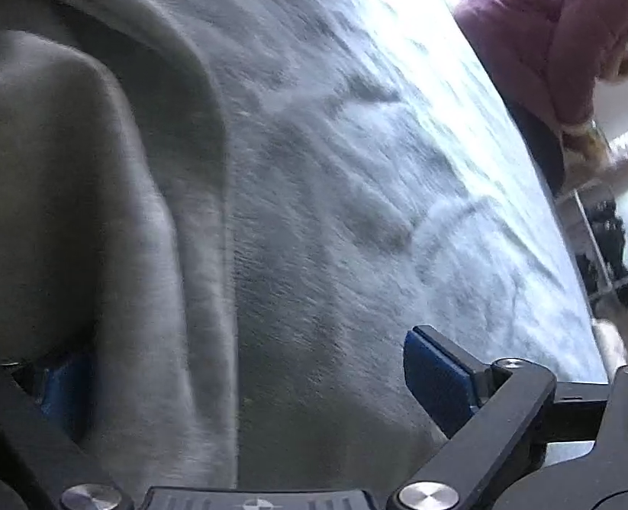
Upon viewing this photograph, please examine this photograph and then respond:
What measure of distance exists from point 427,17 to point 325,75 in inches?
22.79

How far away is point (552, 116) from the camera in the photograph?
1252 mm

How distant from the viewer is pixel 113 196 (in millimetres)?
127

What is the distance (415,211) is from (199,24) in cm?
18.5

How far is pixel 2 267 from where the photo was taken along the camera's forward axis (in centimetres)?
12.1

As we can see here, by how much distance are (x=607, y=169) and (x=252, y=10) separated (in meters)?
2.188

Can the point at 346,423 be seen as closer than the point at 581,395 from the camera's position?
No

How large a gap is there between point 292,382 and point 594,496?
5.88 inches

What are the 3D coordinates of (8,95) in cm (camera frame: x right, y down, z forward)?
(-6.9, -3.5, 11.3)

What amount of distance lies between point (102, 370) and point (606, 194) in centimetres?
220.0

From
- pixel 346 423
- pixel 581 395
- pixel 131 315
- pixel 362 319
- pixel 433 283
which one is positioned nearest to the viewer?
pixel 581 395

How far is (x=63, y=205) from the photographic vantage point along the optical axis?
0.126 m

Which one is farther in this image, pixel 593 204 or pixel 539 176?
pixel 593 204

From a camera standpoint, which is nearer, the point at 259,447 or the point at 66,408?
the point at 66,408

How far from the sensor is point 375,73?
0.421 metres

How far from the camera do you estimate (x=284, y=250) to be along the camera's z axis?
22.8cm

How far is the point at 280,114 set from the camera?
27.1 cm

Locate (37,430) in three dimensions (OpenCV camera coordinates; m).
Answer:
(-0.041, 0.027, 0.076)

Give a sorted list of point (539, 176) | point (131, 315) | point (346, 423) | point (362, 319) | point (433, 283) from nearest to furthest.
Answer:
point (131, 315) < point (346, 423) < point (362, 319) < point (433, 283) < point (539, 176)

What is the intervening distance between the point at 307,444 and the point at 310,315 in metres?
0.052

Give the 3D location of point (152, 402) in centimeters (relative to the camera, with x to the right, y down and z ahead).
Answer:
(-3.6, 3.4, 12.4)

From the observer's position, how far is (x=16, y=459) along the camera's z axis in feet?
0.227

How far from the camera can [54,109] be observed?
0.394ft
